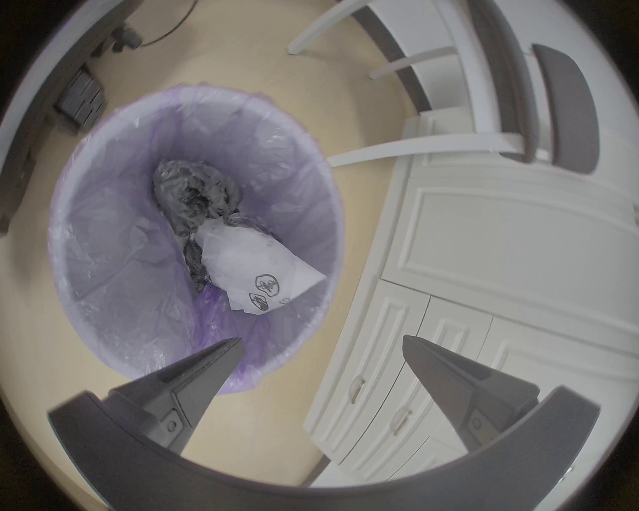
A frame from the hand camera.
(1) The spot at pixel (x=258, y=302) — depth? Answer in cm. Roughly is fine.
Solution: 16 cm.
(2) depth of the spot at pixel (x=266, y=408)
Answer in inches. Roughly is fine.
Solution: 18 in.
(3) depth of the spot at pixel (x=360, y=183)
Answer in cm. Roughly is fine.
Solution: 54 cm.
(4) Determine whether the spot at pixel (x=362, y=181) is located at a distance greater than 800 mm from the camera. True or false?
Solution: False.
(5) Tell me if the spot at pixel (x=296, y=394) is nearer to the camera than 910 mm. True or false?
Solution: True.
